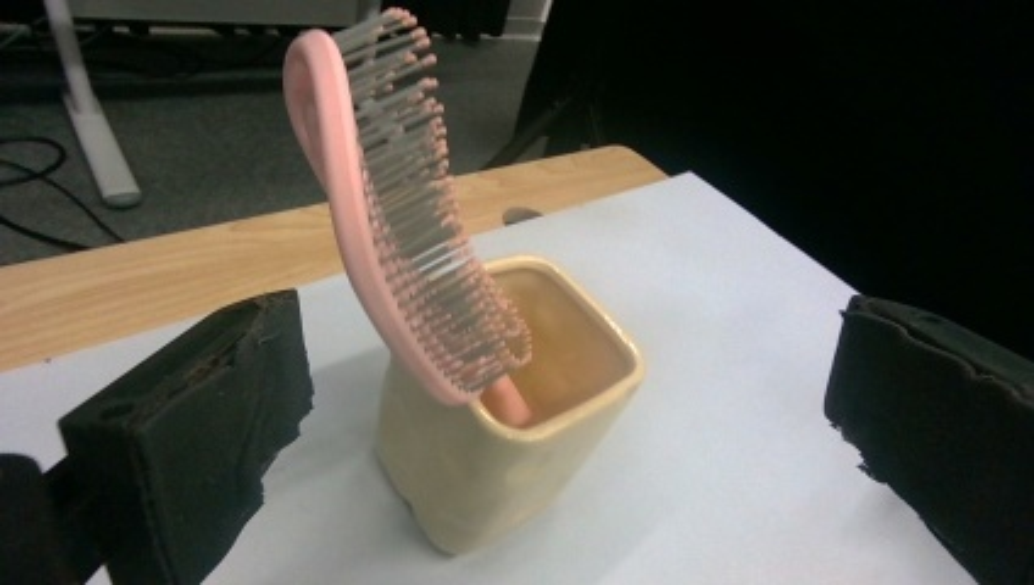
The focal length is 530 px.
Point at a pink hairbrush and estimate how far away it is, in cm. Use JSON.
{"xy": [384, 208], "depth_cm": 11.6}
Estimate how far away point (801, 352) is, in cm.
43.7
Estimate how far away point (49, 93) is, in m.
1.351
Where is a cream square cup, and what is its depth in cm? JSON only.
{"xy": [501, 432], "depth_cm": 17.3}
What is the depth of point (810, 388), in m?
0.407
